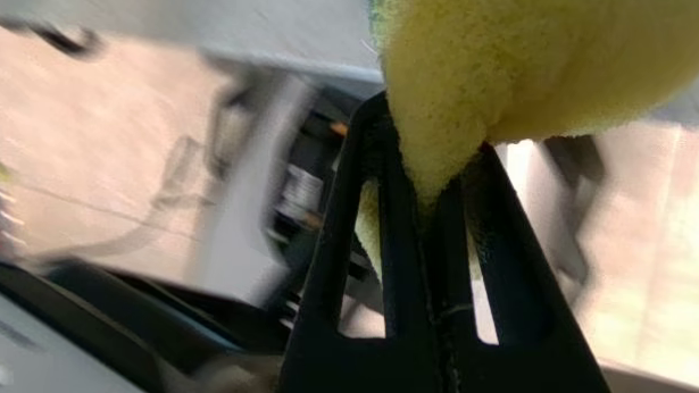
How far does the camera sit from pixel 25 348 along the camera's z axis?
42.4 centimetres

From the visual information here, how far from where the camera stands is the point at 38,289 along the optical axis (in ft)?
1.58

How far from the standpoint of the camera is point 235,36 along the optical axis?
0.834ft

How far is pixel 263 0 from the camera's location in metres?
0.24

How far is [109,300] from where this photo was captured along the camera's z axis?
0.51m

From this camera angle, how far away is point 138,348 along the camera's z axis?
0.47 m
